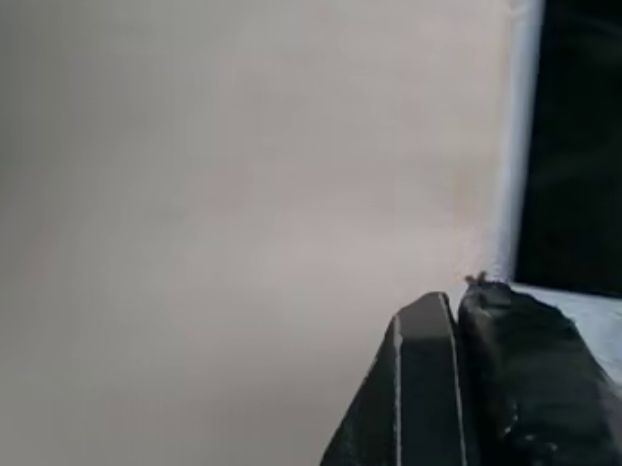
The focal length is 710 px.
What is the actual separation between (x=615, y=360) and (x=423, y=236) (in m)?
0.04

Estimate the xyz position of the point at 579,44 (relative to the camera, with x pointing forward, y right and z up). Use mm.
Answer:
(145, 57, 40)

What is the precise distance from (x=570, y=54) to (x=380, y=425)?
10.8cm

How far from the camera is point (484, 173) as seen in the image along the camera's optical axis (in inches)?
5.55

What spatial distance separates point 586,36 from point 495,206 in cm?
4.3

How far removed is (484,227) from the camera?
137mm

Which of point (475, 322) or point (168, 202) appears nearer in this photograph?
point (475, 322)

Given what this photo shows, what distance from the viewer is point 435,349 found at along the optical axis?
75mm

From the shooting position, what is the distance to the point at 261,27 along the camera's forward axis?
164 millimetres

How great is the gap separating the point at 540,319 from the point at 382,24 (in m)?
0.10

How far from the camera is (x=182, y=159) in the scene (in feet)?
0.51

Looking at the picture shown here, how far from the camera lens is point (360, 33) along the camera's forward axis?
15.9 centimetres

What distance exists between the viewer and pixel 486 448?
6.5 cm

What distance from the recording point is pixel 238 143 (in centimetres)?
15.6

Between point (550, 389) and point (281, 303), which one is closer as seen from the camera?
point (550, 389)

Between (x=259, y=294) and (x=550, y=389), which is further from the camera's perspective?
(x=259, y=294)

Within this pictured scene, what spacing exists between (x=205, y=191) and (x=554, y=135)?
0.07 metres

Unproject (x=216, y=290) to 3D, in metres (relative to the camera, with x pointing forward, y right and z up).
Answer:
(0.145, -0.019, -0.012)

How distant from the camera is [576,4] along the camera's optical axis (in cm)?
14.8

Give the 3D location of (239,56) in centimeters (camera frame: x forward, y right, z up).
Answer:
(16.3, -1.6, 3.9)

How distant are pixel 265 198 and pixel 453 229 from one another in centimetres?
4.0
